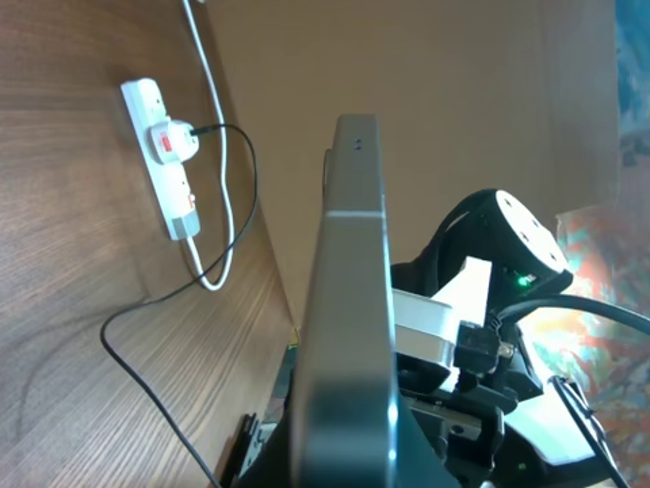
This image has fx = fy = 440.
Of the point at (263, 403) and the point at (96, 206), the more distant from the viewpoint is the point at (263, 403).
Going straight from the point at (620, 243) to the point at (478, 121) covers 210.1 cm.
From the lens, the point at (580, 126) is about 87.3 cm away.
